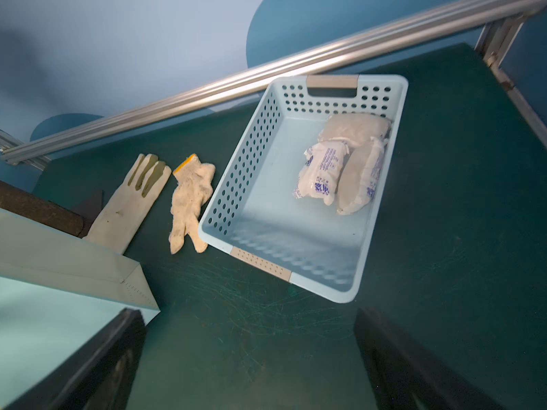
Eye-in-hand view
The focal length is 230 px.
The separation between the fingertips and the light blue basket seen at [236, 170] measures 300 millimetres.
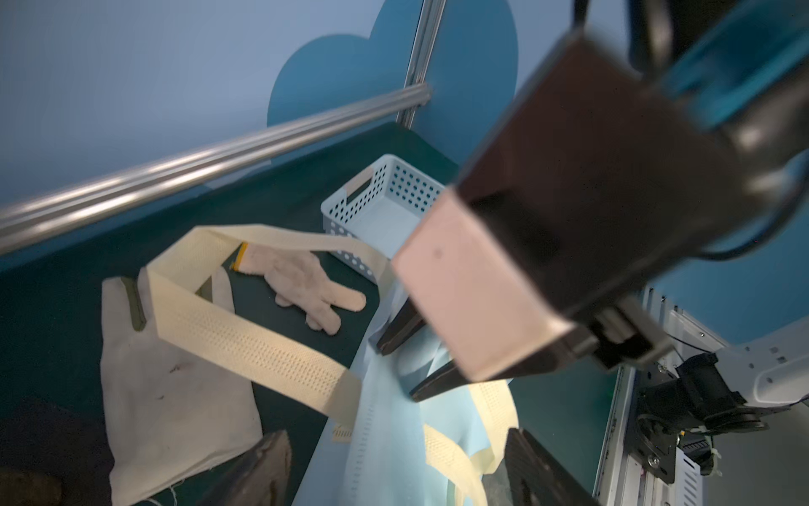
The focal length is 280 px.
The separation between the fingertips and the basket seen at [350, 205] measures 421 millimetres.
